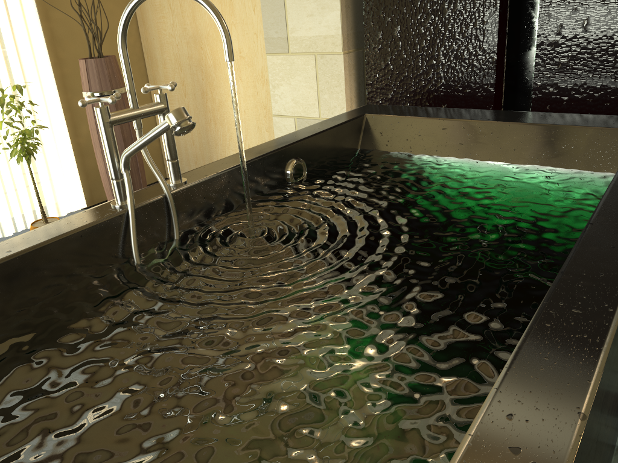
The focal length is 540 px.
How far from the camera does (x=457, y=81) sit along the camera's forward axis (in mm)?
2191

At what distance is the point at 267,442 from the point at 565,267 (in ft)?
1.65

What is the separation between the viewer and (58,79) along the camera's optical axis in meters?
3.28

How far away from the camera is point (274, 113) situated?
280 centimetres

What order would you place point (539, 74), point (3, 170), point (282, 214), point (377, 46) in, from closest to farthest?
point (282, 214) < point (539, 74) < point (377, 46) < point (3, 170)

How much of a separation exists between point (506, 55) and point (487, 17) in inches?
6.9

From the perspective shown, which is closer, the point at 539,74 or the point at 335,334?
the point at 335,334

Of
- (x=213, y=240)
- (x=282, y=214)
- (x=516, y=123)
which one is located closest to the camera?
(x=213, y=240)

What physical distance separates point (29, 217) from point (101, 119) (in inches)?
95.9

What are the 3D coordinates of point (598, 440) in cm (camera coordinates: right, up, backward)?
(41, -30, -75)

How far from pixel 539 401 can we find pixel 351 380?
292 millimetres

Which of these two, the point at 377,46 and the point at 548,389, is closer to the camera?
the point at 548,389

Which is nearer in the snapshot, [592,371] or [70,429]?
[592,371]

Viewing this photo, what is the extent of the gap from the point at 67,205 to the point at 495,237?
298 cm

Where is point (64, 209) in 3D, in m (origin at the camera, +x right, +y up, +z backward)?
(-1.55, 0.09, -3.40)

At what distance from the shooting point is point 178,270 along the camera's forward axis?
1.17 m

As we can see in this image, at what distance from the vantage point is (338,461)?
0.64 m

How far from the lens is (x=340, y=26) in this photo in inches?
94.4

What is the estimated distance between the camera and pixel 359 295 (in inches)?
39.4

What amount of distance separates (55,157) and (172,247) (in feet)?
7.97

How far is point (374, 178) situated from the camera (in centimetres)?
164

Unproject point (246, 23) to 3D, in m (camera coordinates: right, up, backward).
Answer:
(-0.36, 1.16, -3.11)

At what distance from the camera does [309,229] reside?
1.29 metres
